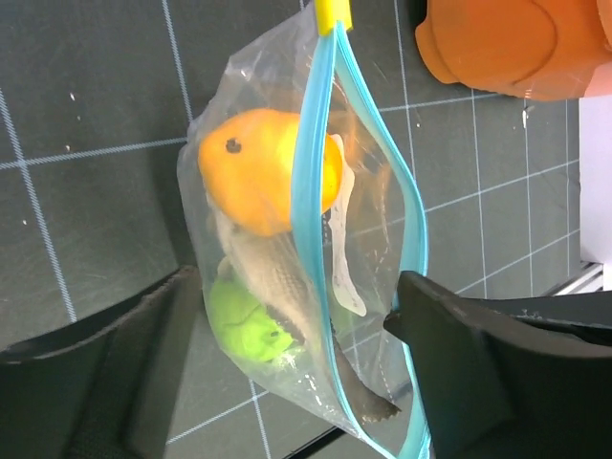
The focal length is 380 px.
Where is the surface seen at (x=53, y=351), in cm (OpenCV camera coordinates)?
(-4.9, 2.3, 7.2)

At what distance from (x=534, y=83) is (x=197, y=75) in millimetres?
294

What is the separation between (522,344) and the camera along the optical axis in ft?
0.226

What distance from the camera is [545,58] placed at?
28.7 centimetres

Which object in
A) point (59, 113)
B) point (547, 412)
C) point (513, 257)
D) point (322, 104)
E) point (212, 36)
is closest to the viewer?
point (547, 412)

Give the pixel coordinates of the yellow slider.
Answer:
(331, 13)

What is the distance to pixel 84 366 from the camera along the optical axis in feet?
0.235

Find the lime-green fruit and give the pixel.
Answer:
(244, 325)

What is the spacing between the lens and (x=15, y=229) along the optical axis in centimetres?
22.0

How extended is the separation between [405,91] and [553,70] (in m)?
0.122

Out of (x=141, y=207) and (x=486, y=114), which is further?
(x=486, y=114)

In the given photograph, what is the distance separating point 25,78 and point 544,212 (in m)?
0.590

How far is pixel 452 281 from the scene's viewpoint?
0.435 metres

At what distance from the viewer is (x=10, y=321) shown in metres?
0.223

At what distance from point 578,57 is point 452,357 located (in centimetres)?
28.6

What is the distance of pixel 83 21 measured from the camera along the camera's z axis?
0.743 ft

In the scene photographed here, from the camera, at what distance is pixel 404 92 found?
0.365 m

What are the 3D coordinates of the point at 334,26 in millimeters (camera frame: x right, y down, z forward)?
(9, -71, 128)

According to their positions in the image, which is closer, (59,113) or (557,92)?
(59,113)

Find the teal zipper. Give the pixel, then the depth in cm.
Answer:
(308,190), 14.2 cm
